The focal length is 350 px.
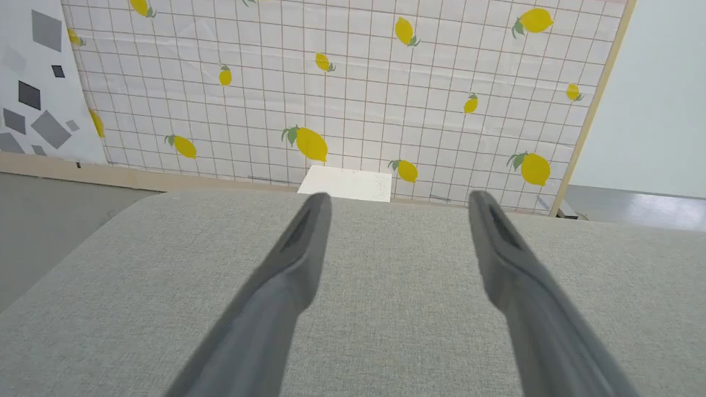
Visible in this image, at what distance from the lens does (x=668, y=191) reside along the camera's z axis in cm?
106.1

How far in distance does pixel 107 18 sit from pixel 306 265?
101.6 centimetres

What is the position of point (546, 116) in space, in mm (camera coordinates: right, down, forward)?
(473, -202, 810)

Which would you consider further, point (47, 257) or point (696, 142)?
point (696, 142)

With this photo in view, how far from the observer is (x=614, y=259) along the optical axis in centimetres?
34.5

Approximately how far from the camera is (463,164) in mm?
906

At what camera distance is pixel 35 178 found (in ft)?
3.659

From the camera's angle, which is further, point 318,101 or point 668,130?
point 668,130

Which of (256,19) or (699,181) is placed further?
(699,181)

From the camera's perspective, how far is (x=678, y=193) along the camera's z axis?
1.059 metres

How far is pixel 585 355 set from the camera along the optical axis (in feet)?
0.193

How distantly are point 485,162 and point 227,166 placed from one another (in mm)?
702

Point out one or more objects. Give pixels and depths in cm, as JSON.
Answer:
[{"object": "tiled lemon-print panel", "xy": [330, 76], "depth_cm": 83.0}]

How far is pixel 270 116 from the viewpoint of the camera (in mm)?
905

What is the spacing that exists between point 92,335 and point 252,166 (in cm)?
75.4

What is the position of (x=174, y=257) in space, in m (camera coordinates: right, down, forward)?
(-0.164, 0.053, 0.340)

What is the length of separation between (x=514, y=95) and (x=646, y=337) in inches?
26.27

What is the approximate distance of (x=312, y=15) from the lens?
76.3 centimetres
